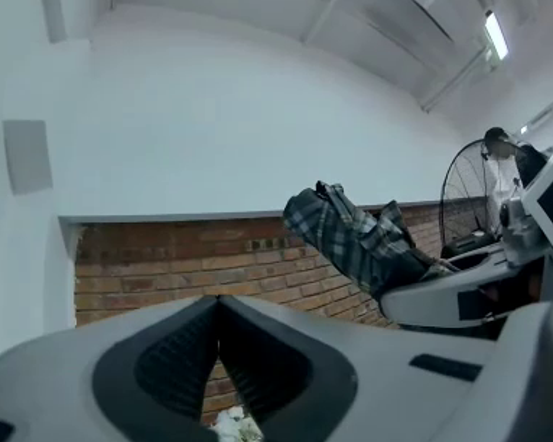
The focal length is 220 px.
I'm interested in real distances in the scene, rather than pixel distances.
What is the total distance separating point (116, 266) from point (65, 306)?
226 mm

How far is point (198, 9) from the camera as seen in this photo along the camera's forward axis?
117.4 centimetres

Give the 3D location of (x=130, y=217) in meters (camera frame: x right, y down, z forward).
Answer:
(-0.470, 0.000, 0.605)

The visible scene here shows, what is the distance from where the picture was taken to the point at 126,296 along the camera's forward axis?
24.88 inches

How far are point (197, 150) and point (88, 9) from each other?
1.061 meters

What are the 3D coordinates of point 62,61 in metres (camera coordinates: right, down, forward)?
(-0.731, -0.566, 0.398)

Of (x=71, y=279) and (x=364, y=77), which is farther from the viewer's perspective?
(x=364, y=77)

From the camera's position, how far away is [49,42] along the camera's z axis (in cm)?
37.3

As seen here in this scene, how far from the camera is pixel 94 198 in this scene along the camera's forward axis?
536 mm

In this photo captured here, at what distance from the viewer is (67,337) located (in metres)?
0.051

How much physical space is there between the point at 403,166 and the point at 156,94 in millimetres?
1794

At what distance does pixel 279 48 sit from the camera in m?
1.491

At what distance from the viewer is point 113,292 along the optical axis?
0.612 meters

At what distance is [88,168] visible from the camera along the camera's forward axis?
1.784ft

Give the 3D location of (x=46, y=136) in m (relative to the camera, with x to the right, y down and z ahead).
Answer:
(-0.623, -0.221, 0.355)

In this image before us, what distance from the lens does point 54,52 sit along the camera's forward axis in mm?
379

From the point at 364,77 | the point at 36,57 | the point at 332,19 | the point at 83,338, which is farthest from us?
the point at 364,77

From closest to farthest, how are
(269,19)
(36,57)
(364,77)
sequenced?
1. (36,57)
2. (269,19)
3. (364,77)

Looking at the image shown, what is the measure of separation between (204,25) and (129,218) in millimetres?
1562

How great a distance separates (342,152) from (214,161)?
814 mm

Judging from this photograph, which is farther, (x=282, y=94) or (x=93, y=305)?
(x=282, y=94)

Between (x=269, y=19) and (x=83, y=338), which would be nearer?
(x=83, y=338)

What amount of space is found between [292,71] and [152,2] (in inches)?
48.84
